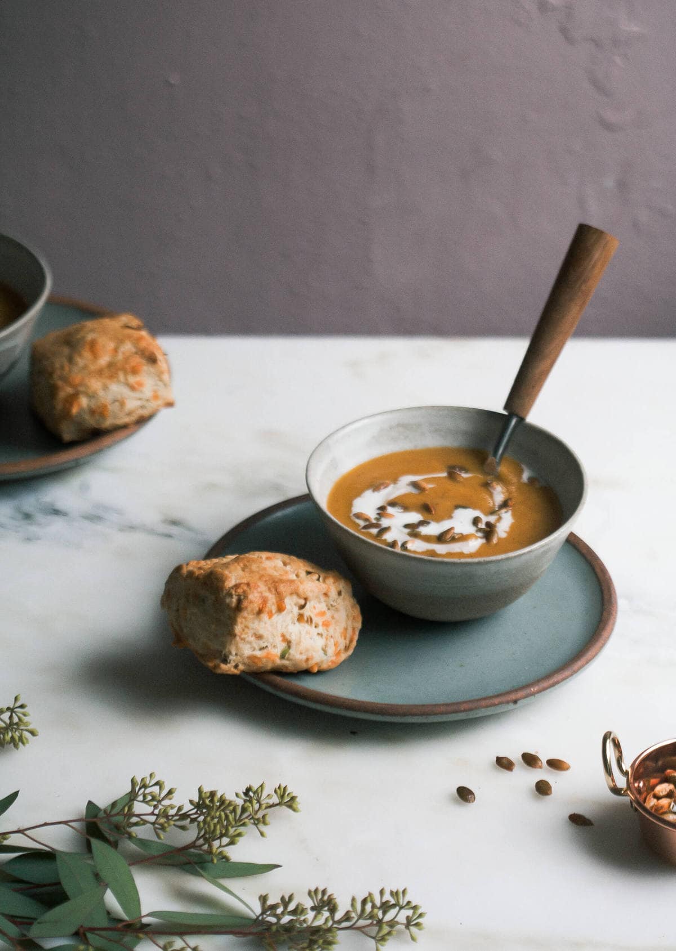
camera-to-spoon at (x=554, y=327) minus camera-to-point (x=289, y=790) in millimetres?
119 mm
how far away is the gray ceramic bowl at (x=445, y=574) from the camera in this shot
(in millimetres)
768 mm
the depth at the teal ceramic plate at (x=437, y=647) in millimetres?
800 mm
dist the biscuit at (x=261, y=612) to the gray ceramic bowl at (x=445, y=574) in millimetres?
92 mm
Find the distance between the biscuit at (x=261, y=612) and the camera. (in millimetres)
749 mm
What's the camera depth reading for point (x=435, y=638) in millimetres?
807 mm
